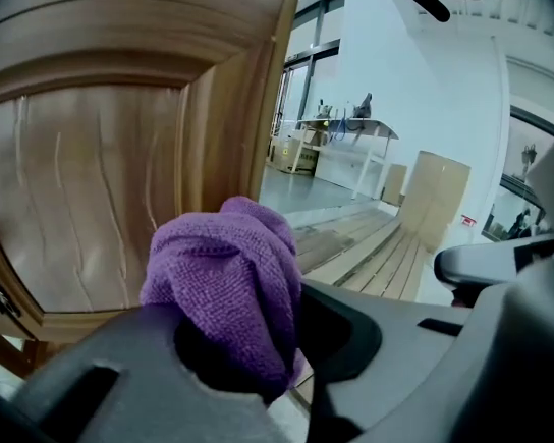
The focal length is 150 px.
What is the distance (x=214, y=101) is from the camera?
71 millimetres

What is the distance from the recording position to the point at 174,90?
59 mm

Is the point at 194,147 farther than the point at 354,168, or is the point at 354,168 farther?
the point at 354,168

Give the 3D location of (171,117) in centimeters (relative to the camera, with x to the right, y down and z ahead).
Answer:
(-6.1, -5.9, 6.6)

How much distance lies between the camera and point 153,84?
0.164 ft

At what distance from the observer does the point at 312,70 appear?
7.711 feet

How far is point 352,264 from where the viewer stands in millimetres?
668

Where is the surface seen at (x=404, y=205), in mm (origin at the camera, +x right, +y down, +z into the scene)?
(1500, -156, 1516)

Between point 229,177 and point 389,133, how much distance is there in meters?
1.862

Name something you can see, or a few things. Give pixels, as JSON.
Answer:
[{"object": "bunched purple microfibre cloth", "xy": [230, 276]}, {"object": "panelled brown wooden cabinet door", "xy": [73, 200]}]

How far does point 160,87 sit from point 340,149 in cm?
201.7

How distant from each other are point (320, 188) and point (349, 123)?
73.6cm

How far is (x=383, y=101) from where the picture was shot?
1424 millimetres

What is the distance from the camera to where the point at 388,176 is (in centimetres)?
161.4

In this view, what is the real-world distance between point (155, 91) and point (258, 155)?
79 mm

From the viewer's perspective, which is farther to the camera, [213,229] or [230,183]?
[230,183]

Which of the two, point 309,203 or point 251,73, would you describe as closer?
point 251,73

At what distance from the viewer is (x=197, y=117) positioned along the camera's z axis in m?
0.072
